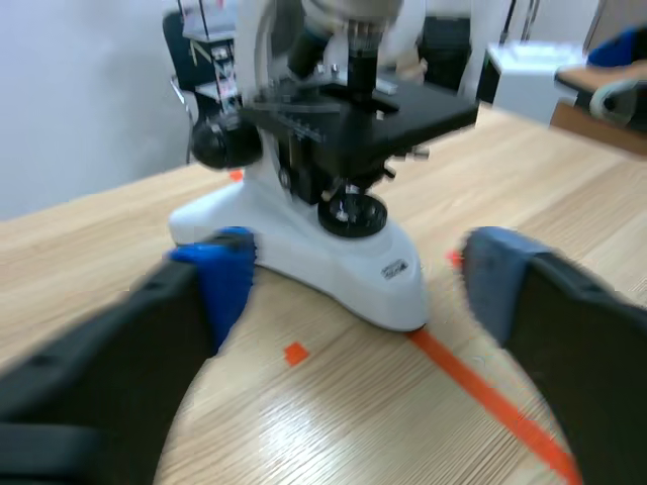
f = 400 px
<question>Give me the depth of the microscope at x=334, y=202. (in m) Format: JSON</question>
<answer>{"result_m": 0.37}</answer>
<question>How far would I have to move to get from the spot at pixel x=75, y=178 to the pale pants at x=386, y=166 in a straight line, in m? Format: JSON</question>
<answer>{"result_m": null}</answer>
